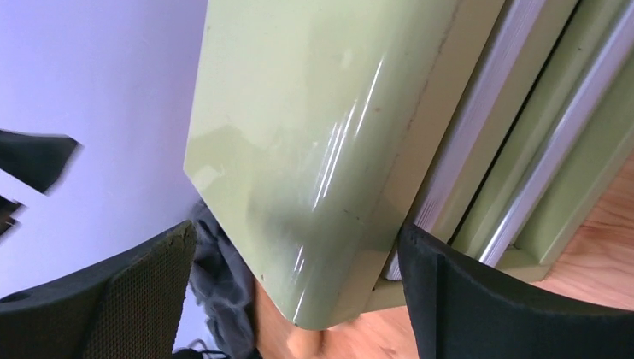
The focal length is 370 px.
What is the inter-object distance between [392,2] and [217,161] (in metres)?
0.128

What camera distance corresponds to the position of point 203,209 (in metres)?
0.871

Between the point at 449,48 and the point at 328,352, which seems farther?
the point at 328,352

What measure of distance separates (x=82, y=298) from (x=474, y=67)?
0.126 meters

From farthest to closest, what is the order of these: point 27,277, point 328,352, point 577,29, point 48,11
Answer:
point 27,277 → point 48,11 → point 328,352 → point 577,29

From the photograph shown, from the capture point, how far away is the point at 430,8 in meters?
0.101

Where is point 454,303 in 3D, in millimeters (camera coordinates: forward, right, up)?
(91, 34, -31)

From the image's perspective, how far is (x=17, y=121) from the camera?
0.676 metres

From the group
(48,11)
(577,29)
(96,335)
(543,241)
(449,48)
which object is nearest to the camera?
(96,335)

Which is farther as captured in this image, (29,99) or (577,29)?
(29,99)

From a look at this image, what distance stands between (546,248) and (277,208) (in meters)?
0.157

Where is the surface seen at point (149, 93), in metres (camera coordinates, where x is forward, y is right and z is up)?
(0.769, -0.353, 0.181)

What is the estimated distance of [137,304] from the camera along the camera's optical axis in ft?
0.319

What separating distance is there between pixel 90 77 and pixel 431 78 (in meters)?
0.791

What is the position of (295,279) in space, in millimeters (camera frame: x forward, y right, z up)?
(138, -8, -38)

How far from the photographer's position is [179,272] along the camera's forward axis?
0.419 feet

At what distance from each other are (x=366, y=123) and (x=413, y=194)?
0.034 m

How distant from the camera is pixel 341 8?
0.119 m

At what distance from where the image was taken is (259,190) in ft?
0.527

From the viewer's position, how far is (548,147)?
15.4 centimetres

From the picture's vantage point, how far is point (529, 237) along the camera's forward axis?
20.9cm

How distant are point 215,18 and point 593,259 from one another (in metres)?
0.255

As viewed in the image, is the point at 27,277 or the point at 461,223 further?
the point at 27,277
